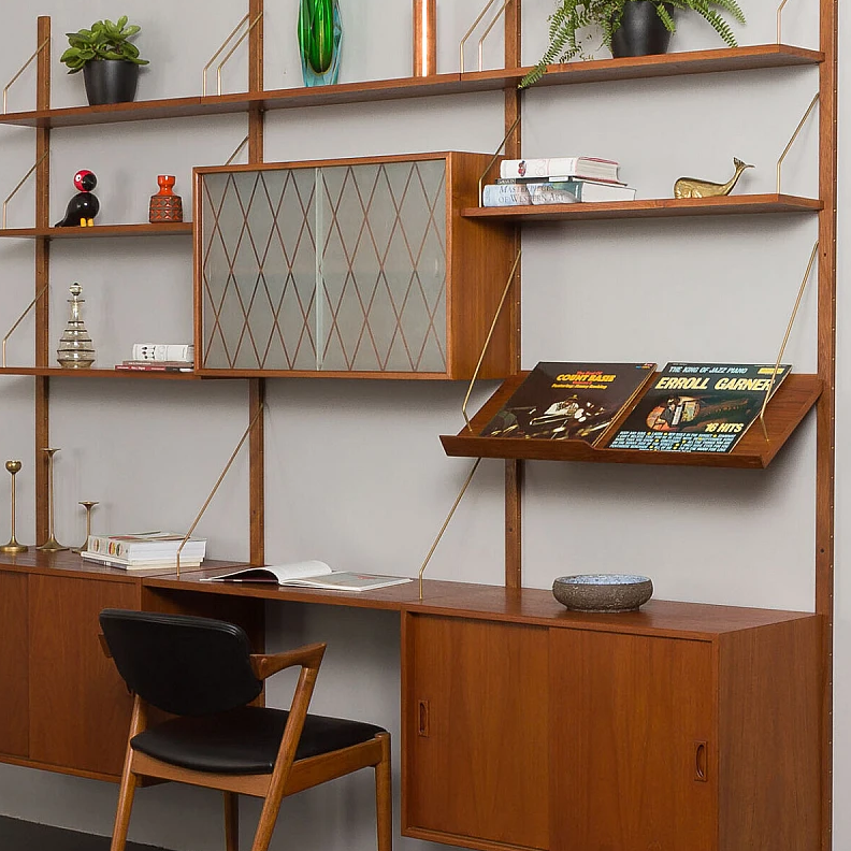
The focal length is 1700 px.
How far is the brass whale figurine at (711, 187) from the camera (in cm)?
388.3
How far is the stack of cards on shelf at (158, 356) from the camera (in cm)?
487.9
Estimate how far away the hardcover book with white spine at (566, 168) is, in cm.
403.5
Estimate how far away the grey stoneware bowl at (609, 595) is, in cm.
387.3
